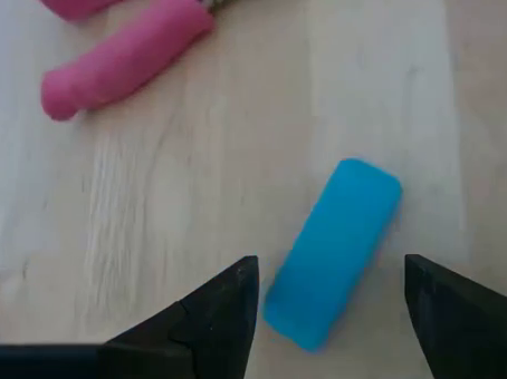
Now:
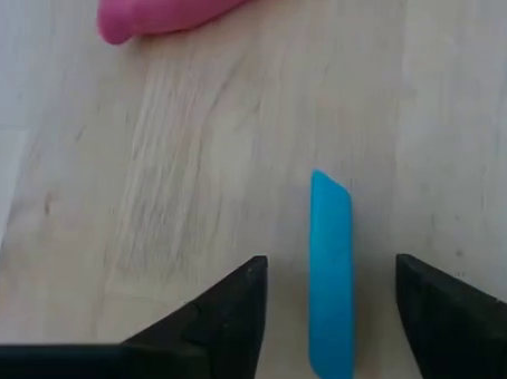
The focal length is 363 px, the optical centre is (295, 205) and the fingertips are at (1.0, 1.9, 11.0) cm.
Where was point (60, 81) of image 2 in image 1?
[24, 161]
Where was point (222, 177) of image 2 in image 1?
[166, 227]
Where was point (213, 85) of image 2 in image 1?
[151, 144]
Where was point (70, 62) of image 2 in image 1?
[30, 143]
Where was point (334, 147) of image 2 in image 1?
[260, 183]
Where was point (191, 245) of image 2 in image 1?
[145, 294]
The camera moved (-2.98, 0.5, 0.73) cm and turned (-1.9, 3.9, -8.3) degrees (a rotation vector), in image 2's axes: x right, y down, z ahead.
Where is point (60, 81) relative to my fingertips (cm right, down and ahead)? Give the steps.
Match in image 1: (24, 161)
Lens distortion: small
Corrected for the turn = (24, 161) rotated by (1.9, -3.9, 8.3) degrees = (-8, 103)
Shift in x = -8 − 60 = -68 px
Pixels from centre = -8 − 295 = -303 px
Depth = (focal length × move right − pixels from centre × move ahead) ÷ shift = (363 × (-2.98) − (-303) × 0.73) ÷ (-68) = (-1081.74 − (-221.19)) ÷ (-68) = -860.55 ÷ (-68) = 12.7 cm
Right of the camera = (x − centre x) × depth ÷ focal length = (60 − 295) × 12.7 ÷ 363 = -8.2 cm
Down from the camera = (y − centre y) × depth ÷ focal length = (81 − 205) × 12.7 ÷ 363 = -4.3 cm
Offset = (right, down, depth) − fingertips = (-8.2, -4.3, 12.7) − (1.0, 1.9, 11.0) = (-9.2, -6.2, 1.7) cm
Between the fingers? no
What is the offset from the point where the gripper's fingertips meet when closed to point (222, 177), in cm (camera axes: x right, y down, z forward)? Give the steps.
Match in image 1: (166, 227)
Lens distortion: small
Corrected for the turn = (166, 227) rotated by (1.9, -3.9, 8.3) degrees = (137, 194)
Shift in x = 137 − 222 = -85 px
Pixels from centre = 137 − 295 = -158 px
Depth = (focal length × move right − pixels from centre × move ahead) ÷ shift = (363 × (-2.98) − (-158) × 0.73) ÷ (-85) = (-1081.74 − (-115.34)) ÷ (-85) = -966.4 ÷ (-85) = 11.4 cm
Right of the camera = (x − centre x) × depth ÷ focal length = (222 − 295) × 11.4 ÷ 363 = -2.3 cm
Down from the camera = (y − centre y) × depth ÷ focal length = (177 − 205) × 11.4 ÷ 363 = -0.9 cm
Offset = (right, down, depth) − fingertips = (-2.3, -0.9, 11.4) − (1.0, 1.9, 11.0) = (-3.3, -2.8, 0.4) cm
Between the fingers? no
